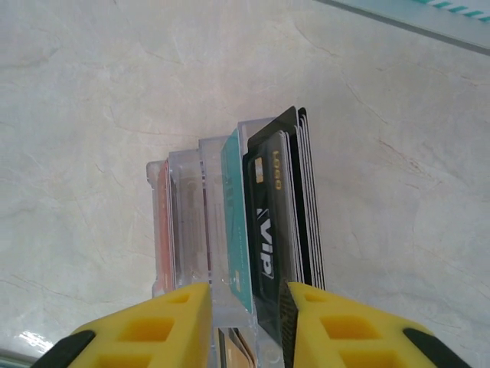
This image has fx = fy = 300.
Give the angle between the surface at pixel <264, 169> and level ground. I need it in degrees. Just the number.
58
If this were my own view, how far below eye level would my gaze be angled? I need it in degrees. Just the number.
82
